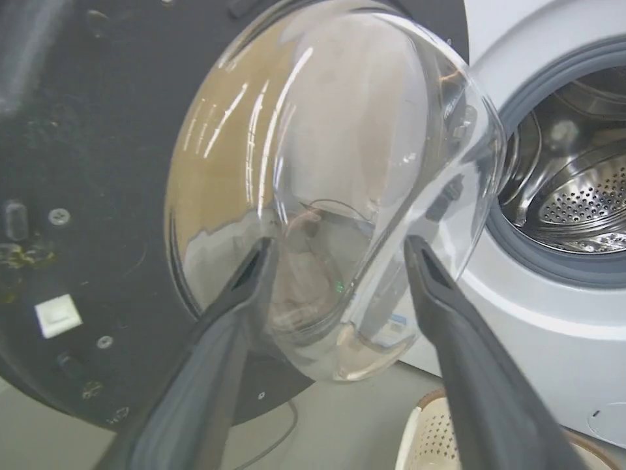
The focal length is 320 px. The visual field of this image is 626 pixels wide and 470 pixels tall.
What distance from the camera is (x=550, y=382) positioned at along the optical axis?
1.710ft

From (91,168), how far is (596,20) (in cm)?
51.0

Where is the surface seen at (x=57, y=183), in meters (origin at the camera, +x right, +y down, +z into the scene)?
(-0.103, -0.021, 0.136)

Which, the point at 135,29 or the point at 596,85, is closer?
the point at 135,29

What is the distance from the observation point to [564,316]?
473 millimetres

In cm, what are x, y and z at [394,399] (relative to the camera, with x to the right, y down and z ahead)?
(16.3, 33.1, 63.4)

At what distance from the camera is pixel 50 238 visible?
14.3 centimetres

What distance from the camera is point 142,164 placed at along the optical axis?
15.3 centimetres

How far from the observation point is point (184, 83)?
15.0 cm

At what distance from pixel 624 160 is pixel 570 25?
44.4 centimetres

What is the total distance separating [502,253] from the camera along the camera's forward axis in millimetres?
487

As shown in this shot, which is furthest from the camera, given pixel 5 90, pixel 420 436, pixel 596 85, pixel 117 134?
pixel 596 85

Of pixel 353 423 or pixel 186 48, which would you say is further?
pixel 353 423

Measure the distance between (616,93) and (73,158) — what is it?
2.759 feet

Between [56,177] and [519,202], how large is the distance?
895mm

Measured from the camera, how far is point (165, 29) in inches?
5.48

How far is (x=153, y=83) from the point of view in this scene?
144 mm
